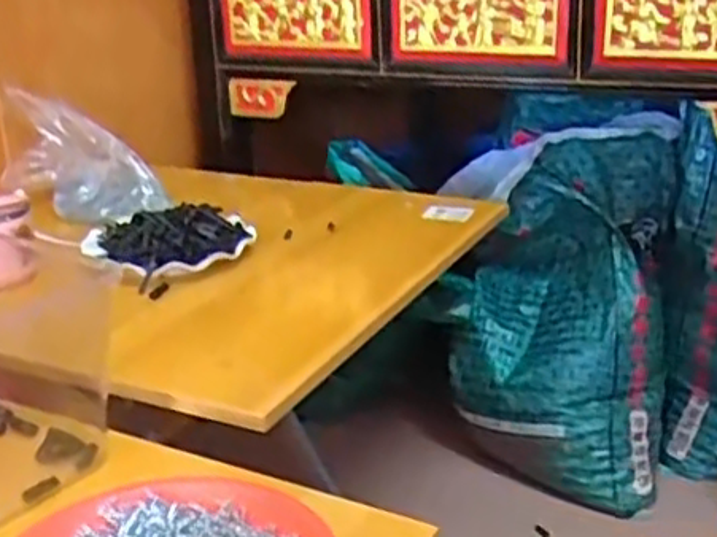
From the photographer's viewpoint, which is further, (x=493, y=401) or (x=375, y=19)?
(x=493, y=401)

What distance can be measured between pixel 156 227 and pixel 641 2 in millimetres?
659

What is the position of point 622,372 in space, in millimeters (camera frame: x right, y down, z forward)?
(416, 164, 1437)

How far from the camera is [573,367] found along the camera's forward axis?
4.587 ft

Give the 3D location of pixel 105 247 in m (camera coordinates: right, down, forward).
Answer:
(-0.273, -0.023, 0.996)

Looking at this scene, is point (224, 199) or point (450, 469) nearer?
point (224, 199)

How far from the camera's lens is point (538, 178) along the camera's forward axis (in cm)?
143.3

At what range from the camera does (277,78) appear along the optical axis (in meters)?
1.420

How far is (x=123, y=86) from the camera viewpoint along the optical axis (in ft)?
4.853

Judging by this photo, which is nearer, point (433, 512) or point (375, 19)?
point (375, 19)

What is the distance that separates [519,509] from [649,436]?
0.235 m

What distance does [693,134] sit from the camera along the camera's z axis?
1.394 meters

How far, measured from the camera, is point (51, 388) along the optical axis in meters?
0.745

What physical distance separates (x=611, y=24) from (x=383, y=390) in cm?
68.6

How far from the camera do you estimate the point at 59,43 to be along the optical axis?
1.444m

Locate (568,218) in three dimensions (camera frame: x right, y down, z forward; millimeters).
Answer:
(338, -81, 1470)

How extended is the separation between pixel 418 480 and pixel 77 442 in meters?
0.928

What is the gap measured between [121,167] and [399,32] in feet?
1.417

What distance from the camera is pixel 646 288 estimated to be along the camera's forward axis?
1.445m

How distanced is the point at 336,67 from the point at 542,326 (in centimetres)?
52.2

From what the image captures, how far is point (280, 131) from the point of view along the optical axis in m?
1.490
